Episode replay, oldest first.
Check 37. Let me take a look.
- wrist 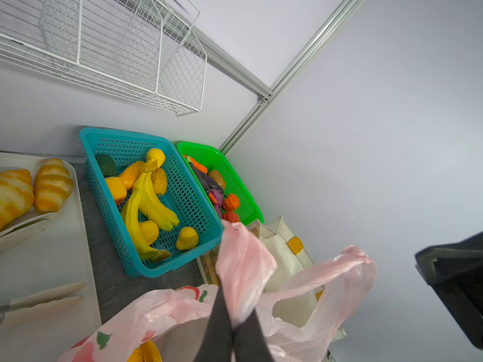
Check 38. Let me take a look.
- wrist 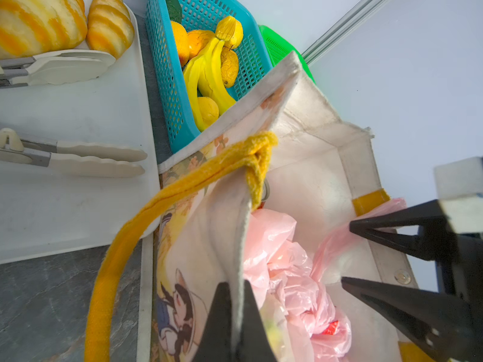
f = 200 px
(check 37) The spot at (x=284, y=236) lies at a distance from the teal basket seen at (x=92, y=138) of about fifty-three centimetres.
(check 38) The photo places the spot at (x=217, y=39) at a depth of thirty-nine centimetres.
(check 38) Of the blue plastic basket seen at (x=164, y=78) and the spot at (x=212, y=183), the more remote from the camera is the blue plastic basket seen at (x=164, y=78).
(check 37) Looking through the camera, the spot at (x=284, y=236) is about fifty-seven centimetres away.
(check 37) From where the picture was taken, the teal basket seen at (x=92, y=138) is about forty-five centimetres away.
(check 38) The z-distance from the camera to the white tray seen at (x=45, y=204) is nineteen centimetres.
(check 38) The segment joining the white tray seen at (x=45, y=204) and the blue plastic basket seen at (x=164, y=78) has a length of twenty-three centimetres.
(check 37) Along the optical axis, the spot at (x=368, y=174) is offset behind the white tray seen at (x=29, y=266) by thirty-six centimetres.
